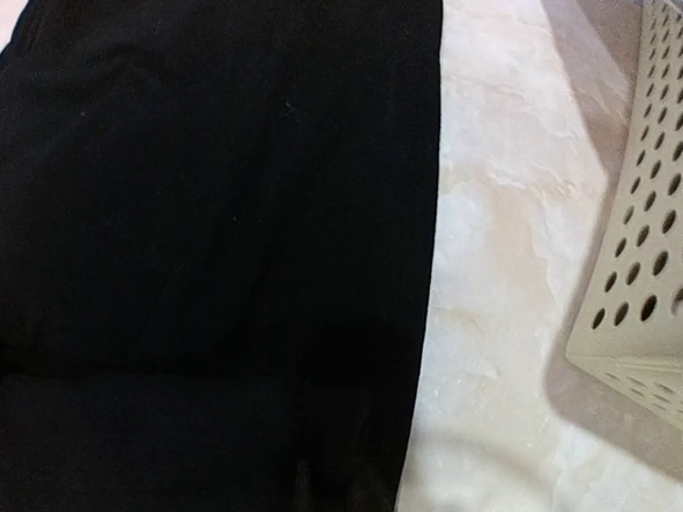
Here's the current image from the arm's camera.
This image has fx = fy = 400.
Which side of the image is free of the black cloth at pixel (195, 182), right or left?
right

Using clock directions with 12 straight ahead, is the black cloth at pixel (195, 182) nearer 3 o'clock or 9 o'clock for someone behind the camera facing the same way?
9 o'clock

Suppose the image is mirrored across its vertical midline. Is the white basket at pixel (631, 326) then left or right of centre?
left

